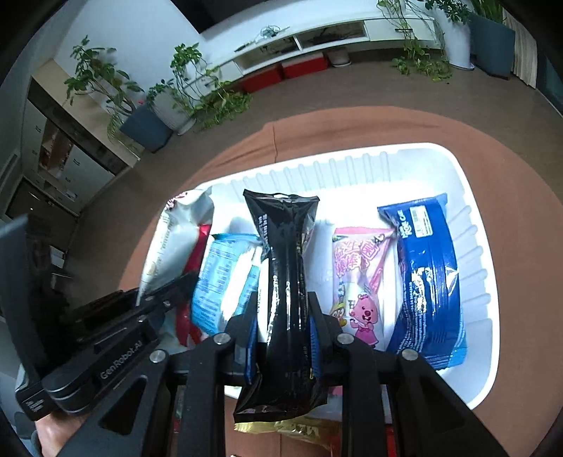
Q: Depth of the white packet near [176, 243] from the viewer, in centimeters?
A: 14.7
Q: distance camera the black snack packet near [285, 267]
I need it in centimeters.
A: 10.8
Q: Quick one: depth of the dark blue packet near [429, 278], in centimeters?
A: 9.3
